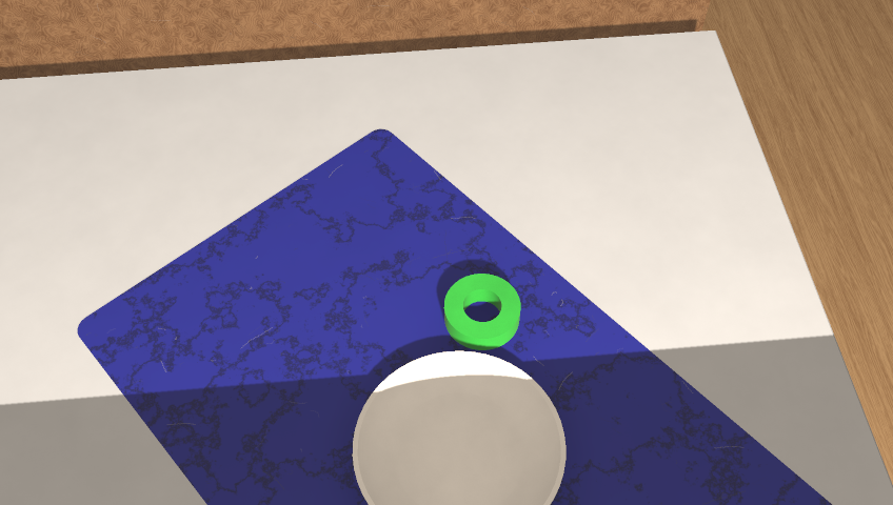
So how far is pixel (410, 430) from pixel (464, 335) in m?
0.089 m

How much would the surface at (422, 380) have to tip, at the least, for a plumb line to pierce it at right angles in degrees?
27 deg

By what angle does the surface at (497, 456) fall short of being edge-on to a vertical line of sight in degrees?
90 deg

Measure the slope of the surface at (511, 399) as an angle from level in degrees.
25 deg

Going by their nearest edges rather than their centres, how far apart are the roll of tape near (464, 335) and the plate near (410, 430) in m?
0.012 m

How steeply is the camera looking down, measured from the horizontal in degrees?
55 deg

